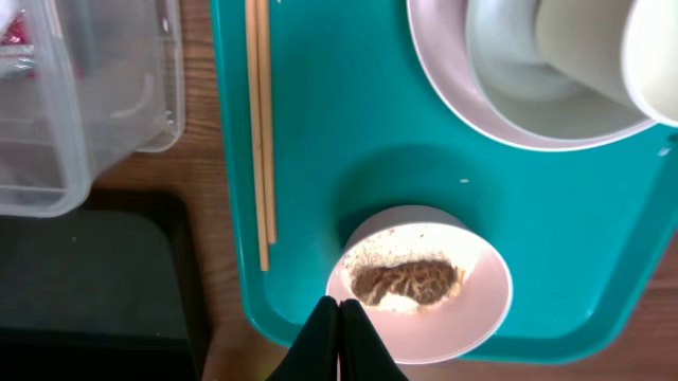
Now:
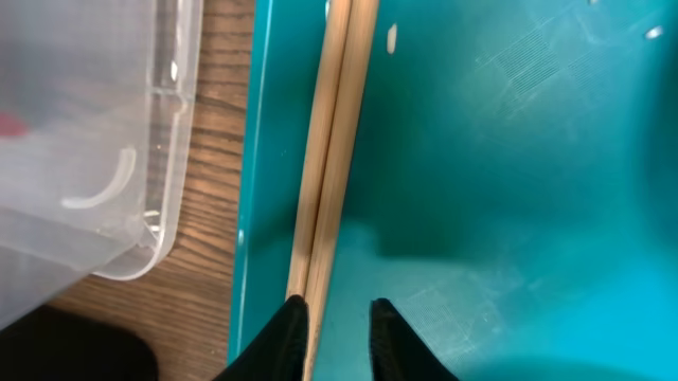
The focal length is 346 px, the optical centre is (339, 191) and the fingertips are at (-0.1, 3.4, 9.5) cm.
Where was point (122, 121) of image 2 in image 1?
[143, 59]
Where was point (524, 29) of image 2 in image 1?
out of view
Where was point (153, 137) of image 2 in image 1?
[162, 67]
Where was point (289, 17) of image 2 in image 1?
out of view
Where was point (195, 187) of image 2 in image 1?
[190, 93]
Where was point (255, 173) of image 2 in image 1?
[225, 75]
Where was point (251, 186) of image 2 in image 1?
[224, 82]
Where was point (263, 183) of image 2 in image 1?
[230, 80]
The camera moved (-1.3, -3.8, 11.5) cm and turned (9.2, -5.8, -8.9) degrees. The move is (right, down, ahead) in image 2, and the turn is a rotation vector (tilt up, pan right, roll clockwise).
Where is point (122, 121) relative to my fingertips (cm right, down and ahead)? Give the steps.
In image 1: (143, 59)
Lens distortion: small
With the camera's turn undone = (143, 59) rotated by (-9.2, 5.8, 8.9) degrees = (211, 101)
Parallax in x = 211 - 122 = 89 px
Pixels from centre = 211 - 339 = -128 px
Depth = (focal length × move right - pixels from centre × move ahead) / parallax = (346 × (-1.3) - (-128) × 11.5) / 89 = (-449.8 - (-1472)) / 89 = 1022.2 / 89 = 11.5 cm
Right of the camera = (x - centre x) × depth / focal length = (122 - 339) × 11.5 / 346 = -7.2 cm
Down from the camera = (y - centre y) × depth / focal length = (121 - 191) × 11.5 / 346 = -2.3 cm
Offset = (right, down, depth) - fingertips = (-7.2, -2.3, 11.5) - (-0.1, 3.4, 9.5) = (-7.1, -5.7, 2.0) cm
Would closing now pinch that exact spot? no
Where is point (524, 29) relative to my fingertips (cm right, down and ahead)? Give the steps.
In image 1: out of view, so can't triangulate
Depth ≈ 8.8 cm
Right of the camera = (x - centre x) × depth / focal length = (524 - 339) × 8.8 / 346 = 4.7 cm
Down from the camera = (y - centre y) × depth / focal length = (29 - 191) × 8.8 / 346 = -4.1 cm
Offset = (right, down, depth) - fingertips = (4.7, -4.1, 8.8) - (-0.1, 3.4, 9.5) = (4.8, -7.5, -0.7) cm
Would closing now pinch that exact spot? no
